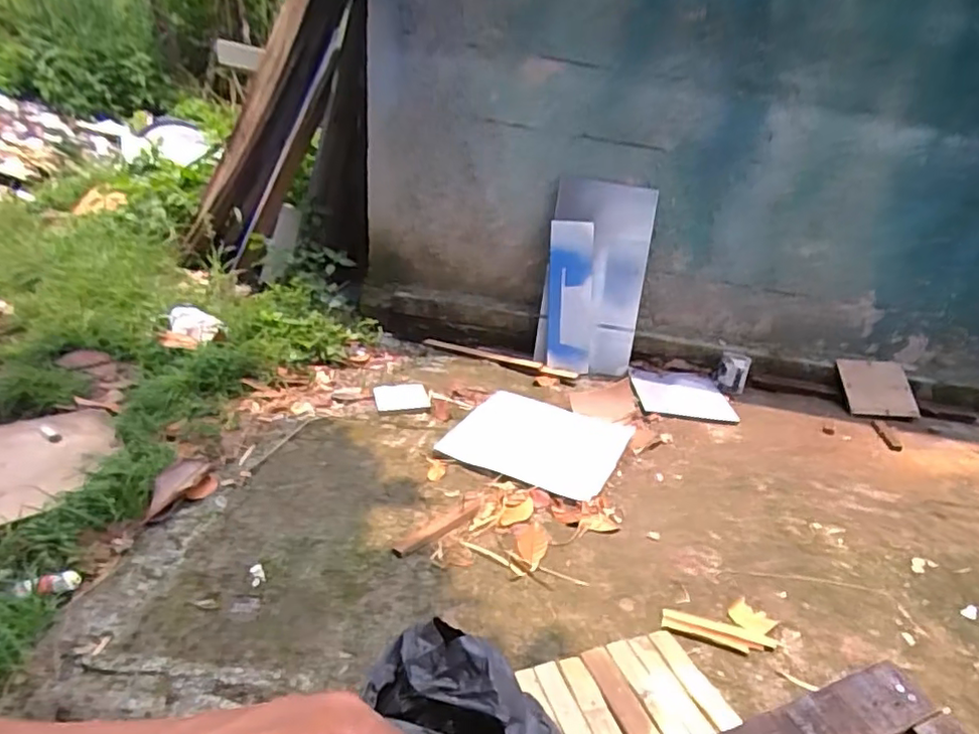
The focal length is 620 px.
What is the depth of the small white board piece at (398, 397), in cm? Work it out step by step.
Edge pixels: (374, 399), (430, 397)
Real size ≈ 17.4 cm
Apparent size = √((430 - 374)² + (399 - 397)²) = 56 px
Distance from the camera = focal length × real size / apparent size = 620 × 17.4 / 56 = 192.6 cm
